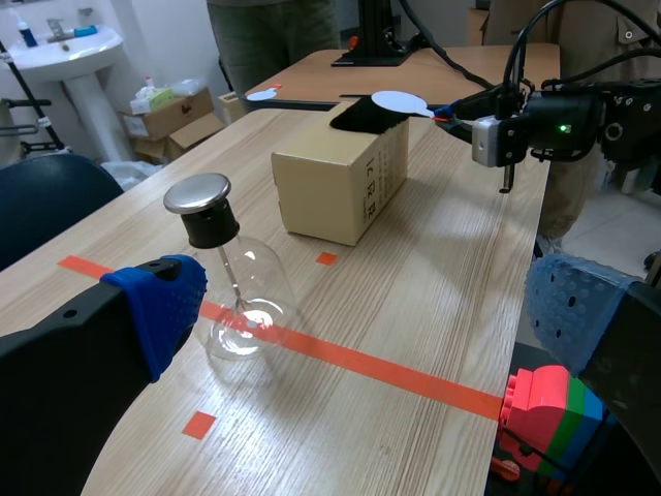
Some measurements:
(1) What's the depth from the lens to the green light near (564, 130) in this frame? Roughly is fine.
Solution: Approximately 37cm.
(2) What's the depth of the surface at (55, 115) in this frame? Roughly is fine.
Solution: Approximately 214cm.
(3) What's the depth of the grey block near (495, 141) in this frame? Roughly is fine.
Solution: Approximately 35cm.
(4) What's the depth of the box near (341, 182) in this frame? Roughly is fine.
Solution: Approximately 42cm.
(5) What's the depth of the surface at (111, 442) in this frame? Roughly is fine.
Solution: Approximately 31cm.
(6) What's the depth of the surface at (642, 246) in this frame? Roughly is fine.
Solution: Approximately 152cm.
